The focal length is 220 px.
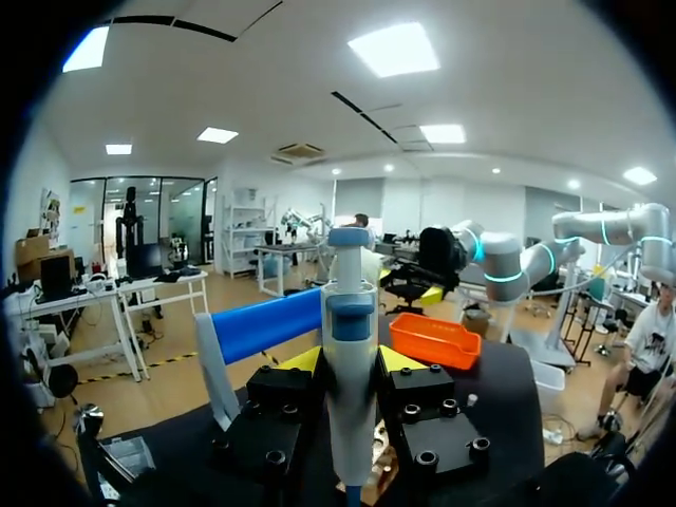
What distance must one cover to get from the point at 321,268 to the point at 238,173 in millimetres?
3124

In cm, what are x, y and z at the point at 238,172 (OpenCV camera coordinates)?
(-243.8, -203.1, 425.3)

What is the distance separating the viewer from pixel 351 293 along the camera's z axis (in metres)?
0.092

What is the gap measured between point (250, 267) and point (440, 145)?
14.406 ft

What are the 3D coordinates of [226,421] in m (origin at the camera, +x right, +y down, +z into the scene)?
(-0.238, 0.310, 0.310)

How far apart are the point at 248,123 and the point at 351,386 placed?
3.539 metres

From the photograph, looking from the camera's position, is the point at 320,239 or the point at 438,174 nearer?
the point at 320,239

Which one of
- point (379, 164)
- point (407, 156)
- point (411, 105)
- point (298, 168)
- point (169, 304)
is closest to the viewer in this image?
point (411, 105)

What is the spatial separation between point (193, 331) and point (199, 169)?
15.506ft

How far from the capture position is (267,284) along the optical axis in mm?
3901

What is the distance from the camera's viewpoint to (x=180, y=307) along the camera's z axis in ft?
7.935

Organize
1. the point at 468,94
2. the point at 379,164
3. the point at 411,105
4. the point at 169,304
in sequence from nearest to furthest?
the point at 468,94 < the point at 411,105 < the point at 169,304 < the point at 379,164

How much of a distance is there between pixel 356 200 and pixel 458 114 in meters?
4.251

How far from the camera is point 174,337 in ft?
5.683

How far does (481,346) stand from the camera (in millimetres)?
673

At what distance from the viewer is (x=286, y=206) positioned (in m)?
5.461

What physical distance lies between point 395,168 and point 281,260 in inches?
129.63

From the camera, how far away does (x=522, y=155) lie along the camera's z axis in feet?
8.523

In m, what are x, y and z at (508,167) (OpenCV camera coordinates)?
(2.984, -1.804, 3.100)

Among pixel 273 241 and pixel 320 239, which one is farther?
pixel 273 241

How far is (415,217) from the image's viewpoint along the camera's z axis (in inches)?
210.46

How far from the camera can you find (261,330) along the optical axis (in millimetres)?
300
